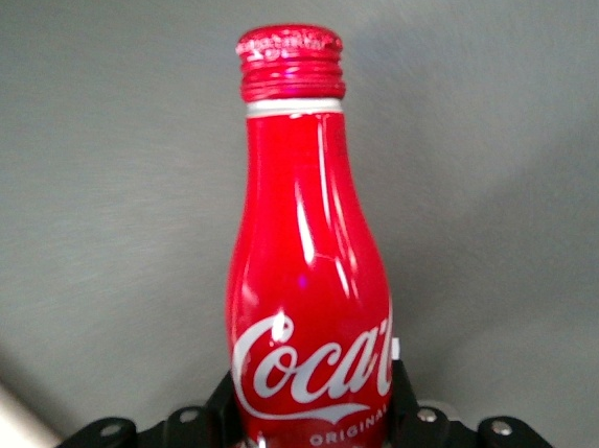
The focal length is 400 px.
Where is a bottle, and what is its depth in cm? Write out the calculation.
Position in the image: (309, 315)
Edges: (232, 257), (379, 257)
Apparent size = 379 − 232 = 147 px
Physical size ≈ 4.0 cm
Distance = focal length × physical size / apparent size = 400 × 4.0 / 147 = 10.9 cm
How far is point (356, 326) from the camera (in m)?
0.104
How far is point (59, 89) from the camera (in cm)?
16.3
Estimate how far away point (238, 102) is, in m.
0.163
